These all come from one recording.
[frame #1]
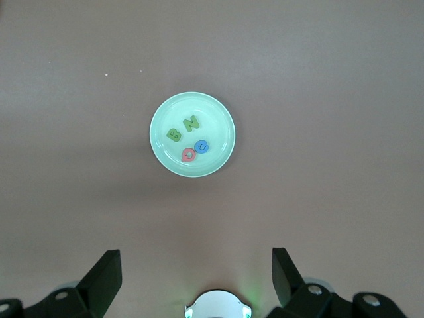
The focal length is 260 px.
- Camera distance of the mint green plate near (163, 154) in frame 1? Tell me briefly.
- 61.3 centimetres or so.
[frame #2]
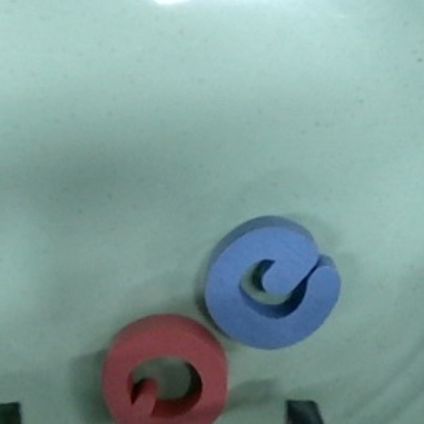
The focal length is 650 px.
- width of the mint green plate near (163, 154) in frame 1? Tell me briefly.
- Around 19.9 centimetres, I'd say.
